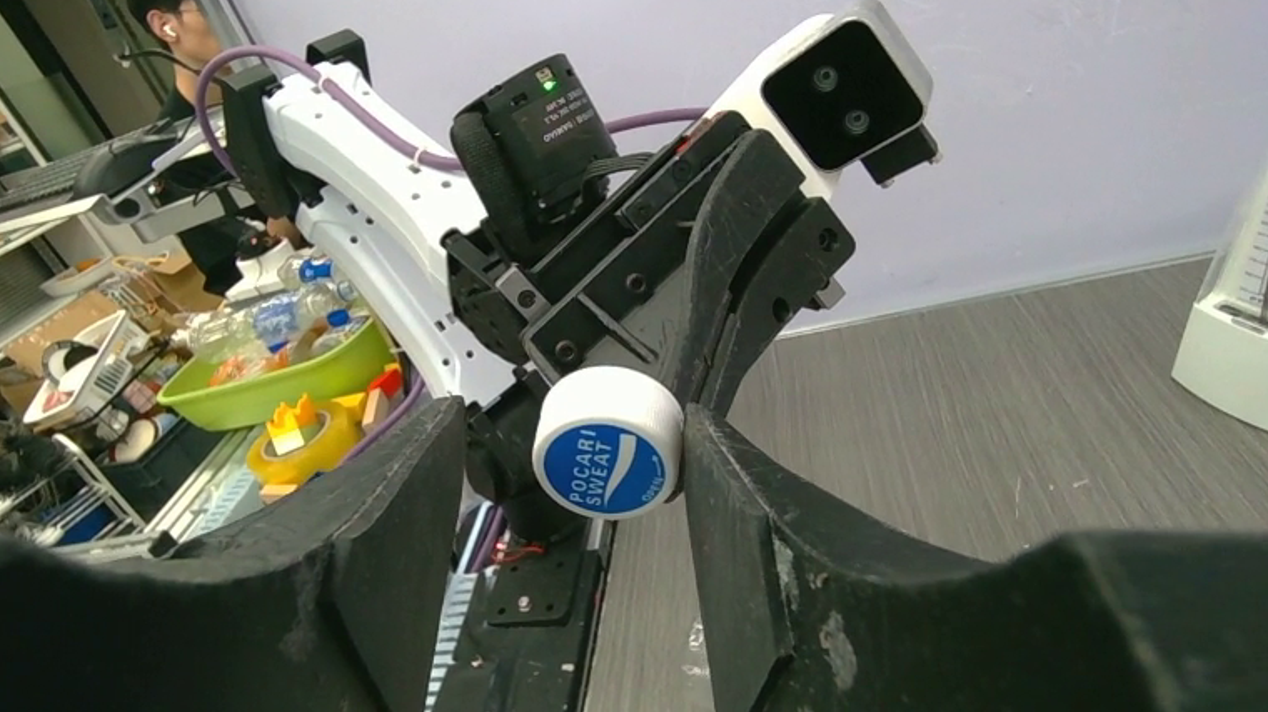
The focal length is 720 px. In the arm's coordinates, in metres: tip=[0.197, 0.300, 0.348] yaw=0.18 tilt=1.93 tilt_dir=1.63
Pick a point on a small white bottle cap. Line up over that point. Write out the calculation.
Small white bottle cap: pixel (608, 452)
Spot straight below the gripper: (569, 412)
Offset right in the picture ≈ 0.006 m
Offset up in the picture ≈ -0.011 m
Picture right, in the arm's axes = (cos(yaw), sin(yaw)) = (cos(0.18), sin(0.18)) = (0.984, 0.179)
Picture up, in the arm's axes = (-sin(yaw), cos(yaw)) = (-0.179, 0.984)
Move = offset right · picture right + offset up · picture up = 0.006 · (0.984, 0.179) + (-0.011) · (-0.179, 0.984) = (0.008, -0.010) m
Goal = tip + move = (0.197, 0.300) + (0.008, -0.010) = (0.205, 0.290) m
Distance to move = √(0.008² + (-0.010)²) = 0.013 m
Lined up before the move (within 0.02 m)? 0.013 < 0.02, so yes
